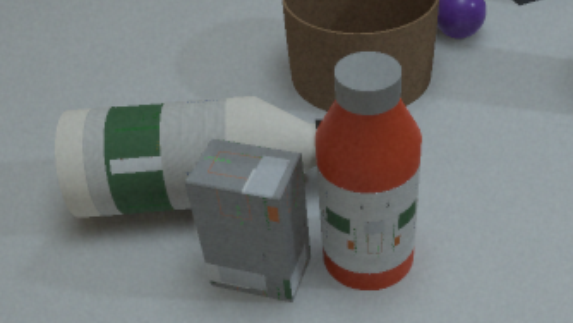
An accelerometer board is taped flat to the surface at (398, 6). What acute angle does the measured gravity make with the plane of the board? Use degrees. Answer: ~1 deg.
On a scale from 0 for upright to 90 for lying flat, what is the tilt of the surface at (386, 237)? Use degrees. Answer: ~0 deg.
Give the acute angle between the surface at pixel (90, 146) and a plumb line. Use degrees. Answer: ~57 deg.
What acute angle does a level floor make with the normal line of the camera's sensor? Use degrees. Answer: ~42 deg.
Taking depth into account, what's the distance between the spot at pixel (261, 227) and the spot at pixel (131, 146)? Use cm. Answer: ~10 cm.
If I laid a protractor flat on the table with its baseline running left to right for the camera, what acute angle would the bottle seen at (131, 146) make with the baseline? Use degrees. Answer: ~2 deg.
